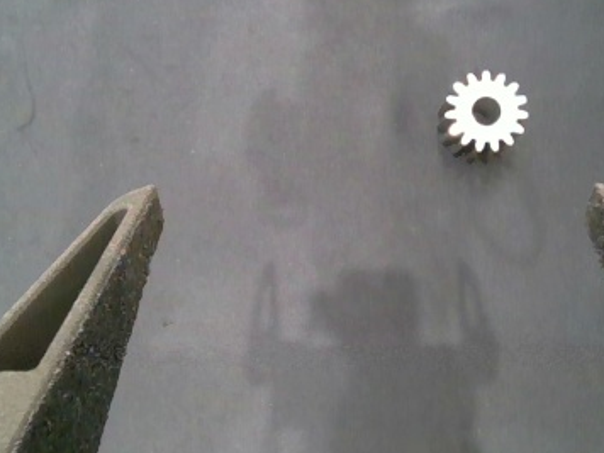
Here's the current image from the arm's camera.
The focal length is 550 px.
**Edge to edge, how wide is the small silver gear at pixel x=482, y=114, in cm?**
4.3

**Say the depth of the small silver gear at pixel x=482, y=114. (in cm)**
28.9

